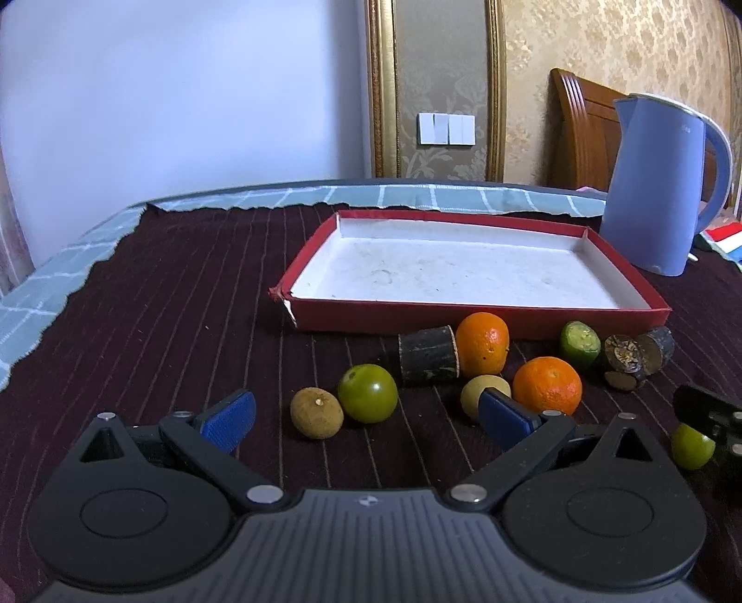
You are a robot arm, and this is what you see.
**Question:** Counting items across the picture from one side, which side, left or right, should you count from for the brown longan to be counted after the cut green fruit seen at (580, 343)?
**Answer:** right

**Question:** Asked which side of the brown longan the cut green fruit seen at (580, 343) is on, which answer would be a lie, left or right?
**Answer:** left

